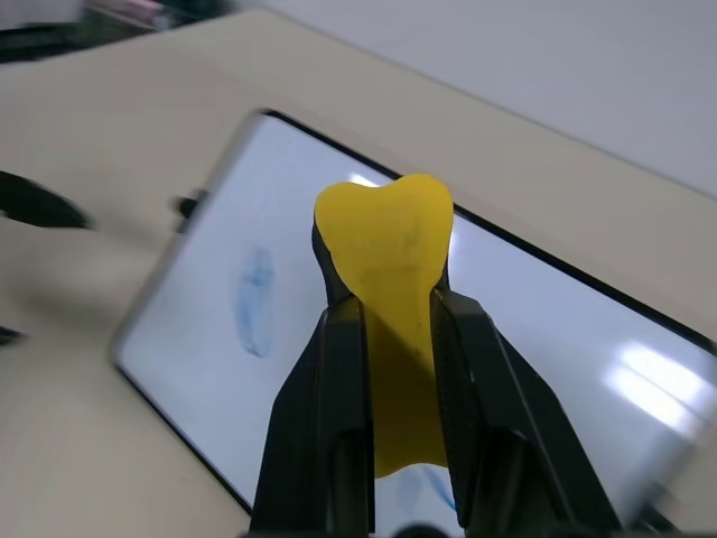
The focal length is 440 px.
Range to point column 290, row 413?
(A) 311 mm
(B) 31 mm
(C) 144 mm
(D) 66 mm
D
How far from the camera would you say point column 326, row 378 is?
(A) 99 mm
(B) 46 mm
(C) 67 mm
C
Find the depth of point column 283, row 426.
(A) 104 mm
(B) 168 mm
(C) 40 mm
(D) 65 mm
D
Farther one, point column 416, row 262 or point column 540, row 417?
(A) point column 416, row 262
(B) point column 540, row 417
A
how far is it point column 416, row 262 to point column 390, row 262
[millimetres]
6 mm
